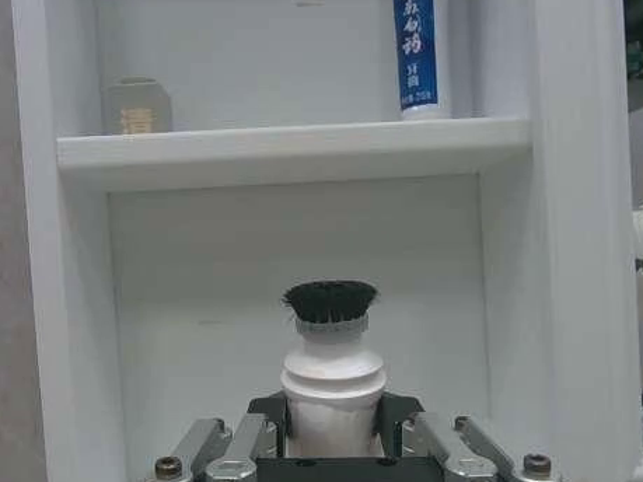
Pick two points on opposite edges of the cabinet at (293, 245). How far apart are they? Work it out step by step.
True span ~ 29.9 cm
Opposite edges: (31, 264), (629, 221)
Span in the image = sqrt((629 - 31)**2 + (264 - 221)**2) = 600 px
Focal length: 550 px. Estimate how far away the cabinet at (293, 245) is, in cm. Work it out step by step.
Depth = focal length * true span / span in the image = 550 * 29.9 / 600 = 27.4 cm
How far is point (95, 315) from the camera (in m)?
0.326
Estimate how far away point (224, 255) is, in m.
0.383
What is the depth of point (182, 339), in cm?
37.9
